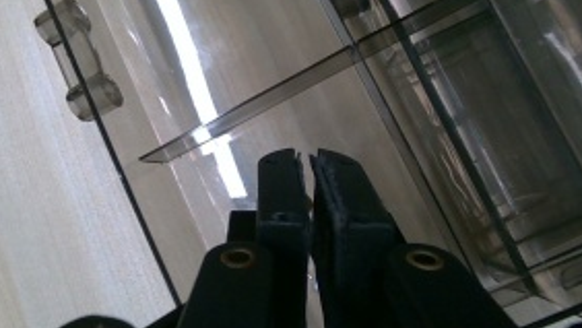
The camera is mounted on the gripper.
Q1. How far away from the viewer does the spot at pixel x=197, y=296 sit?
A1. ~6.1 centimeters.

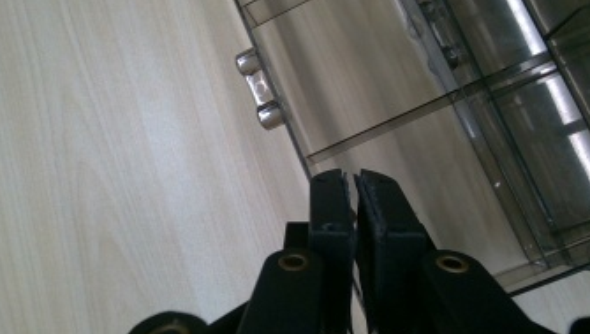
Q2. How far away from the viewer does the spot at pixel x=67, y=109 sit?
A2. ~21.4 centimeters.

